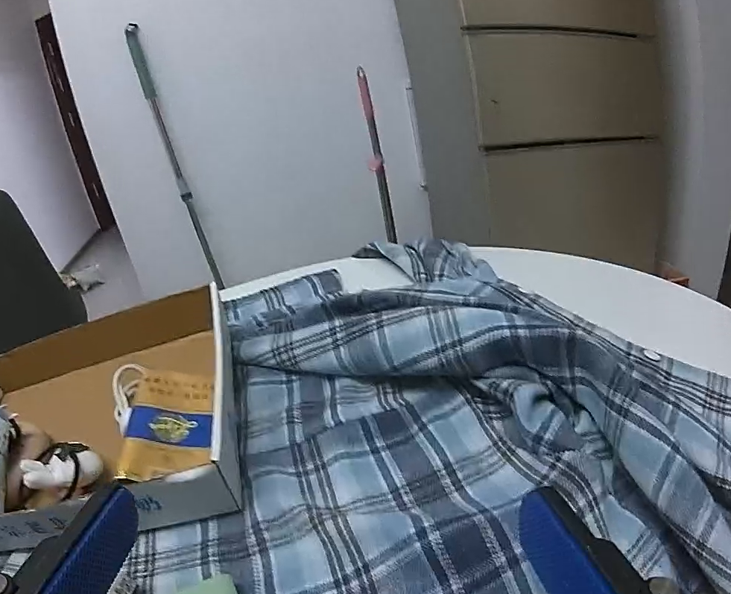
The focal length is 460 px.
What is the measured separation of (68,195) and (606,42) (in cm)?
386.2

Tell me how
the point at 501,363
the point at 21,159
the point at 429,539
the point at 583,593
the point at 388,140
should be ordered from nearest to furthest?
the point at 583,593
the point at 429,539
the point at 501,363
the point at 388,140
the point at 21,159

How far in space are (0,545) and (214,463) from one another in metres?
0.164

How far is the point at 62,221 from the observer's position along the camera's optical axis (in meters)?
3.048

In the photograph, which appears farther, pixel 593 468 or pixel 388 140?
pixel 388 140

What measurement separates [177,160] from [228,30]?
16.31 inches

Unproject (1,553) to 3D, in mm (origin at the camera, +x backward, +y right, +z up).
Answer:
(-180, -221, -150)

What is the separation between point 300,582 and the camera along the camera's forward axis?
17.0cm

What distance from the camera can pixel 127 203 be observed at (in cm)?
123.9

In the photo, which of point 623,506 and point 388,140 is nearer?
point 623,506

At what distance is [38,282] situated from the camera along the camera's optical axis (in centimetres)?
92.9

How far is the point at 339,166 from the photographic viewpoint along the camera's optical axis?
52.57 inches

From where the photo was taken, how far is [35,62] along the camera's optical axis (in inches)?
108.87

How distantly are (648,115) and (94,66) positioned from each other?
146.4cm

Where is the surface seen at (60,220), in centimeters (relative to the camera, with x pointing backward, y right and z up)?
(-301.2, -237.1, 68.7)

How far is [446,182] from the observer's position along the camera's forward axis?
1.194 meters

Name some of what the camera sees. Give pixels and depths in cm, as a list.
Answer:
- white table (662, 306): 31.5 cm

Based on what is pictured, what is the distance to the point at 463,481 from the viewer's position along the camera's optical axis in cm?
20.9
